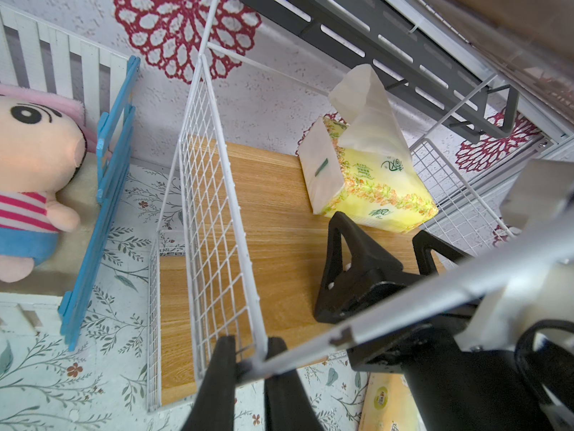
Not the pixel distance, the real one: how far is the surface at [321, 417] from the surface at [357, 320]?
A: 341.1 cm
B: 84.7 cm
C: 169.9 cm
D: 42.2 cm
D
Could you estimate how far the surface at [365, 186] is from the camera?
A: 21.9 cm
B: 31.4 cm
A
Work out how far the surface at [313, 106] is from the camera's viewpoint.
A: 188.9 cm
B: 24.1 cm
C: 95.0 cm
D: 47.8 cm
D
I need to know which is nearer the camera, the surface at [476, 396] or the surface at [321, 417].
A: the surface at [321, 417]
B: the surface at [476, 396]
B
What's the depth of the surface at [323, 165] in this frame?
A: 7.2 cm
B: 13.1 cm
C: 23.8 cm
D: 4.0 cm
C
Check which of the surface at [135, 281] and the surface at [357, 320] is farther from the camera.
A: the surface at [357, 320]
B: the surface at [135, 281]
B
